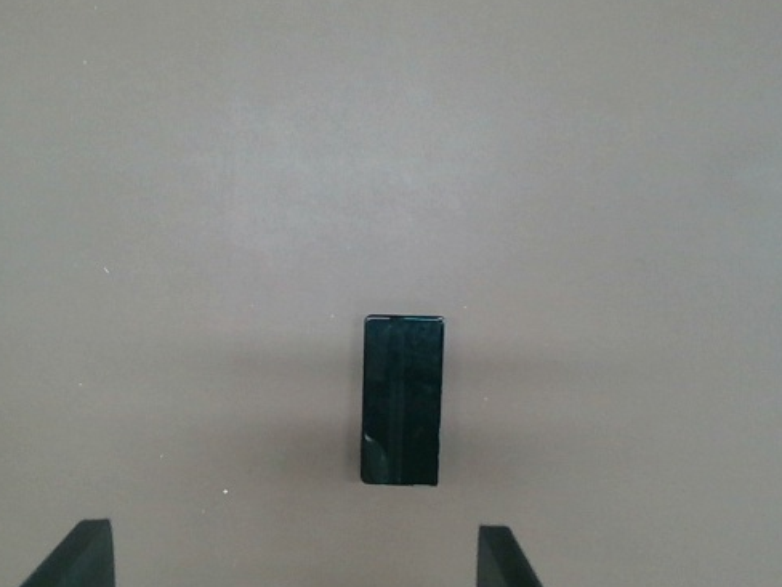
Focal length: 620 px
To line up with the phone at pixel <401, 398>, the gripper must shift right.
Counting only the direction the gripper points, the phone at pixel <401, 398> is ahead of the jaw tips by 39 centimeters.
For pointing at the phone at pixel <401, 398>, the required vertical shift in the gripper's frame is down.
